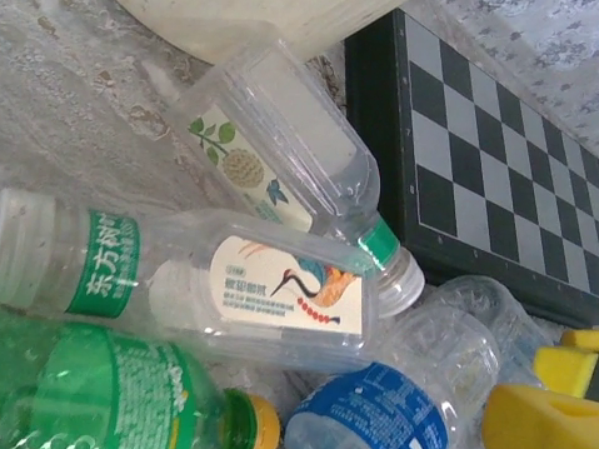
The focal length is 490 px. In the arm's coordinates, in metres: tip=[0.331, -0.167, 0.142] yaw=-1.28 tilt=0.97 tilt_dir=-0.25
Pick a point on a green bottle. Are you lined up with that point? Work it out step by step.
Green bottle: pixel (98, 432)
Spot straight below the gripper: (101, 411)
Gap right in the picture ≈ -0.001 m
Gap up in the picture ≈ -0.006 m
Picture right, in the arm's axes = (cos(yaw), sin(yaw)) = (cos(-1.28), sin(-1.28)) = (0.287, -0.958)
Picture up, in the arm's axes = (-sin(yaw), cos(yaw)) = (0.958, 0.287)
Move = gap right × picture right + gap up × picture up = -0.001 × (0.287, -0.958) + (-0.006) × (0.958, 0.287) = (-0.006, -0.001) m
New position = tip + move = (0.331, -0.167) + (-0.006, -0.001) = (0.325, -0.168) m
Distance to move = √((-0.006)² + (-0.001)²) = 0.006 m
Lined up (within 0.02 m)? 0.006 < 0.02, so yes
